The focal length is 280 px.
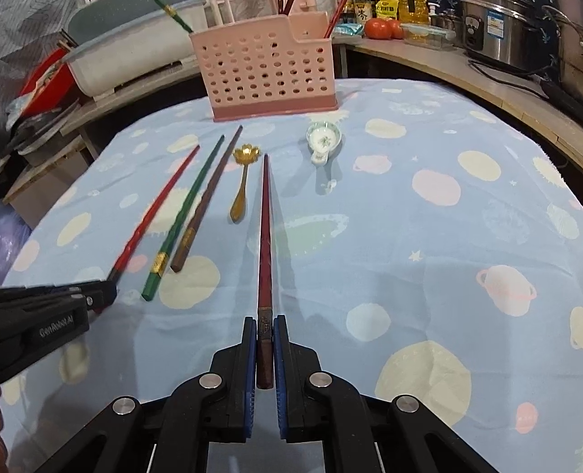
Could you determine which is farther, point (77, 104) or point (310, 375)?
point (77, 104)

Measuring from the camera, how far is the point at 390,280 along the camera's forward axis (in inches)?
6.50

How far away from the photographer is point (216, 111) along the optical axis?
0.38m

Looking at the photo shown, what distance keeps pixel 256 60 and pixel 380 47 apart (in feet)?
1.61

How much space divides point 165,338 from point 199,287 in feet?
0.14

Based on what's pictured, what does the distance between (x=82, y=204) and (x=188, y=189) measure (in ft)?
0.55

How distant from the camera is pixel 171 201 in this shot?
0.25m

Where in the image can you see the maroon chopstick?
(265, 234)

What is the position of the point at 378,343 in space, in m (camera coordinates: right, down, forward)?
(0.047, 0.056, 0.138)

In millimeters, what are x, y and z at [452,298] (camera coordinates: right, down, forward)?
(100, 36, 150)

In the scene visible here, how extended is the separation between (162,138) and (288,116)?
19.2 centimetres

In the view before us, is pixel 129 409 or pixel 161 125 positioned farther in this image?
pixel 161 125

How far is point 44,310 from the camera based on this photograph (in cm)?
7.6

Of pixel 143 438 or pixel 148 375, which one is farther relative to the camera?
pixel 148 375

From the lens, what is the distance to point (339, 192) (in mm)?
230

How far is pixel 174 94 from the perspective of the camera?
595 millimetres

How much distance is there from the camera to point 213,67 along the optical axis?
32.6 cm

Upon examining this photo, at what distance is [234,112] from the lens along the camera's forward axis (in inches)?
14.81
